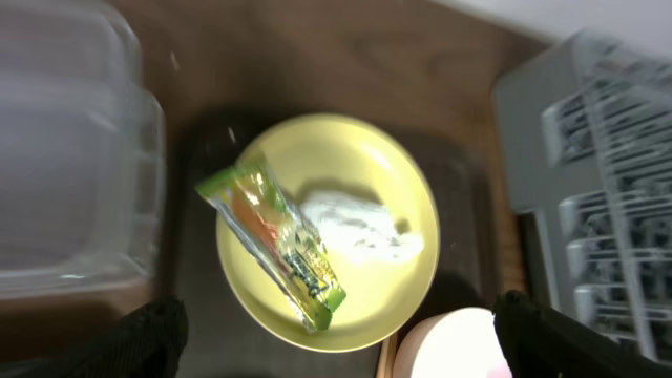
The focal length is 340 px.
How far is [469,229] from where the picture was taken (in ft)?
1.13

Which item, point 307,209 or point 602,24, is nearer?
point 307,209

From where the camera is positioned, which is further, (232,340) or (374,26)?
(374,26)

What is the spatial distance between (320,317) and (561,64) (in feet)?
1.08

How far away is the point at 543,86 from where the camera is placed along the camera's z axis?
348mm

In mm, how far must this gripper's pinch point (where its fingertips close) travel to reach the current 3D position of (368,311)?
197

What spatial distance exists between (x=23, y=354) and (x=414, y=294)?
10.25 inches

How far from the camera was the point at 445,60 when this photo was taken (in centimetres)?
38.7

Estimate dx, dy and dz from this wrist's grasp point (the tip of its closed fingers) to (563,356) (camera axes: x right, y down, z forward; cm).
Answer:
(4.4, -0.2, -3.0)

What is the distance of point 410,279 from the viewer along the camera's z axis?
288mm

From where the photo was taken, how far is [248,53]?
29.7 centimetres

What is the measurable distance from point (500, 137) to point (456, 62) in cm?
10.0

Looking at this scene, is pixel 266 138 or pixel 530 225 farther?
pixel 530 225

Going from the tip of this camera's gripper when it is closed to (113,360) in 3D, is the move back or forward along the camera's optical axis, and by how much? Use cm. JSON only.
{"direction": "back", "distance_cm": 2.6}

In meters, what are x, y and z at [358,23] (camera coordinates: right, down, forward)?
(0.020, -0.172, 0.351)

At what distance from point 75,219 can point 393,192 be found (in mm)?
237

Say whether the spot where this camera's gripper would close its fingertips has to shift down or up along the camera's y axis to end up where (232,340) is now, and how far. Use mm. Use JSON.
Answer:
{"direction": "down", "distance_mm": 73}

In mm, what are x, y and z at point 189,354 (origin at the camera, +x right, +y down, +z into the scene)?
(-101, 111, 229)

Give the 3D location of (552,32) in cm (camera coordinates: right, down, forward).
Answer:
(29.4, -21.8, 46.5)

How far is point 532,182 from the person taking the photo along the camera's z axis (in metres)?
0.35

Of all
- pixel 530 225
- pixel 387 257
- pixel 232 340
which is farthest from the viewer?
pixel 530 225

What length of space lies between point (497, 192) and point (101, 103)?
0.37 metres

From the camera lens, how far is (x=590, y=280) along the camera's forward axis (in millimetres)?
295

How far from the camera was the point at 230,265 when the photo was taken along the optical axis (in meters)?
0.24

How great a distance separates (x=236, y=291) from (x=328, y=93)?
0.19 metres

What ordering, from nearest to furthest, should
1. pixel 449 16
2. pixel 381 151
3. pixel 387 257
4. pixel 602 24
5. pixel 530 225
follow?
pixel 387 257
pixel 381 151
pixel 530 225
pixel 449 16
pixel 602 24

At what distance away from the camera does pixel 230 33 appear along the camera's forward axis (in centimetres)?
29.4
